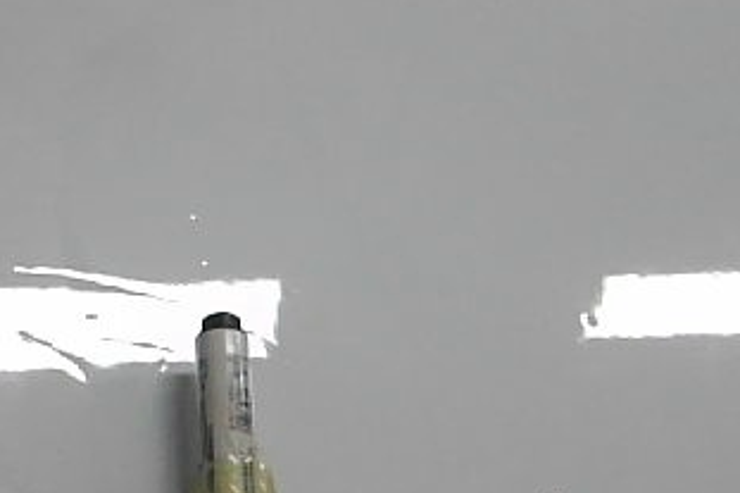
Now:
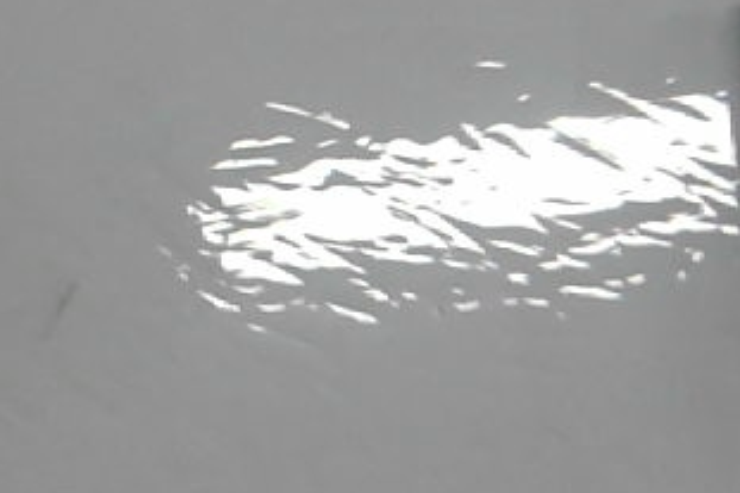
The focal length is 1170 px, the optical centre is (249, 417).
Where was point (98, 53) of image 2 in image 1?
out of view
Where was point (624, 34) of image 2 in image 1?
[67, 390]
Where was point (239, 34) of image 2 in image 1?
out of view
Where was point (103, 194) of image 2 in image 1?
out of view
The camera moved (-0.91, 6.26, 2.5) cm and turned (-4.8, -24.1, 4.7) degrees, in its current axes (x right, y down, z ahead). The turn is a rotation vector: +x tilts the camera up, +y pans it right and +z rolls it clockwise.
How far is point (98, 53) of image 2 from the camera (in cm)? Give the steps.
In image 1: out of view, so can't triangulate
Estimated depth ≈ 30.9 cm
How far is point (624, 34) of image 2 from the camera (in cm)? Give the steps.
In image 1: (67, 390)
Lens distortion: small
With the camera's turn undone = (67, 390) rotated by (4.8, 24.1, -4.7) degrees = (562, 283)
Disparity in y = 283 - 34 = 249 px
Pixels from centre = 283 - 417 = -134 px
Depth = (focal length × move down - pixels from centre × move ahead) / disparity = (1170 × 6.26 - (-134) × 2.5) / 249 = (7324.2 - (-335)) / 249 = 7659.2 / 249 = 30.8 cm
